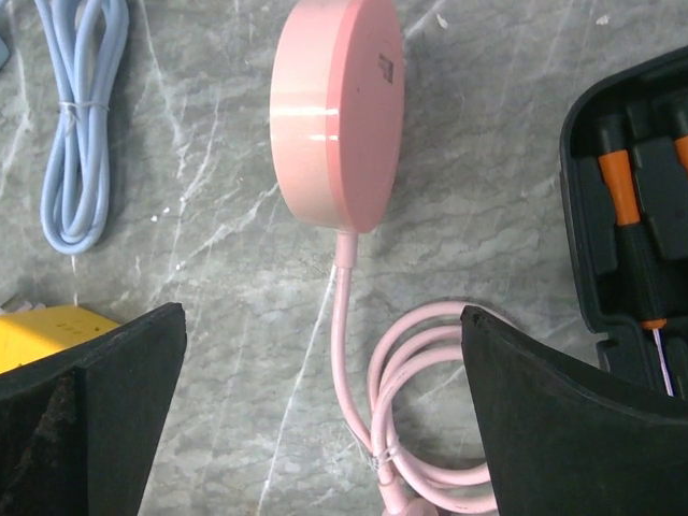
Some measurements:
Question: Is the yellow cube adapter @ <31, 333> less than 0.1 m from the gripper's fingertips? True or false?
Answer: false

